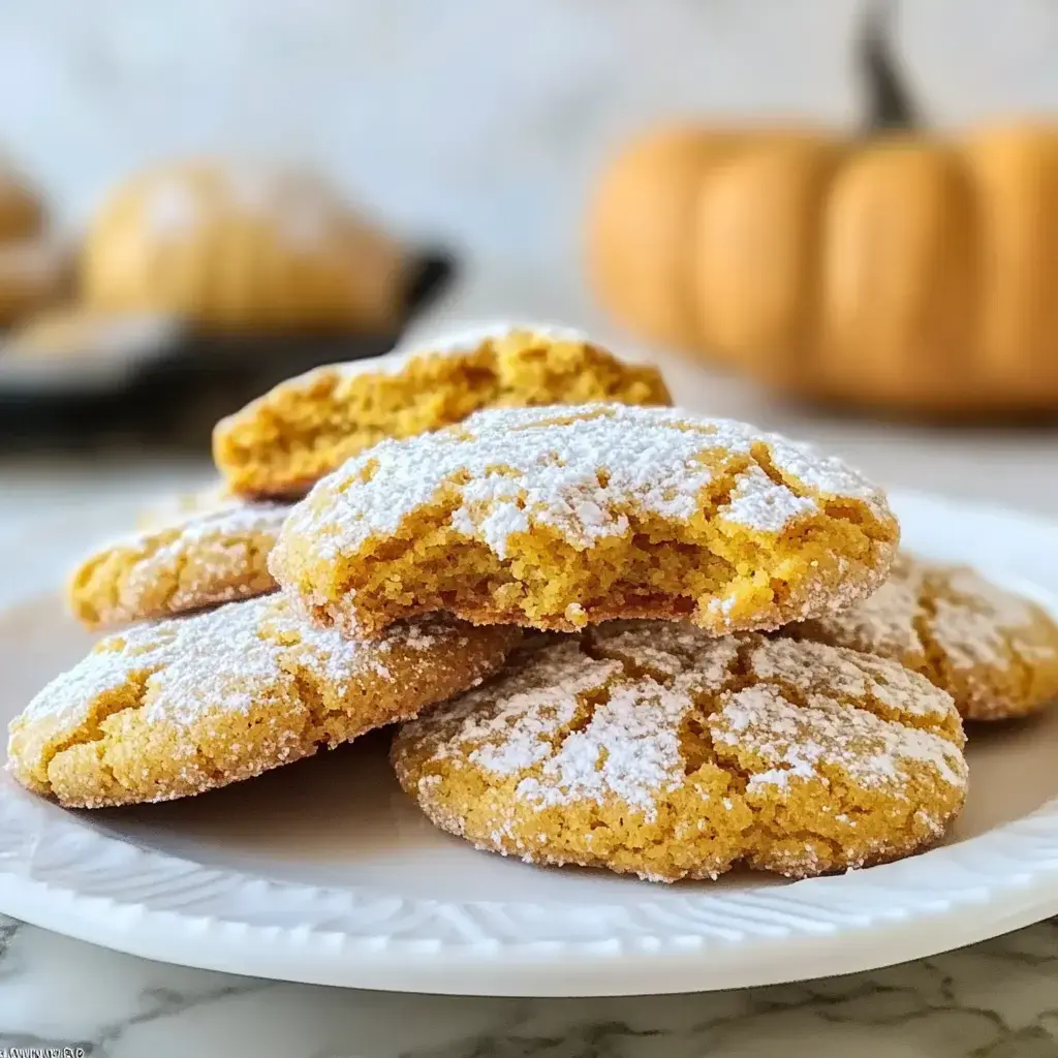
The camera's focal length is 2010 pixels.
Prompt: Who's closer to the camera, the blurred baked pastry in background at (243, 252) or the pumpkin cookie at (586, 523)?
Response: pumpkin cookie

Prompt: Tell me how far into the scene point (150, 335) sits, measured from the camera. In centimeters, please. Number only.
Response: 44.8

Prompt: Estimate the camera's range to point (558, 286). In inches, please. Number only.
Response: 25.4

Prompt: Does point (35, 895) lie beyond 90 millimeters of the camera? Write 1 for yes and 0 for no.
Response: 1

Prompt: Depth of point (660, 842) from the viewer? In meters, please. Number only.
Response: 0.227

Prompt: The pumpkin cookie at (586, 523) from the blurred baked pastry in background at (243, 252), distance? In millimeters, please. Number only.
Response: 258

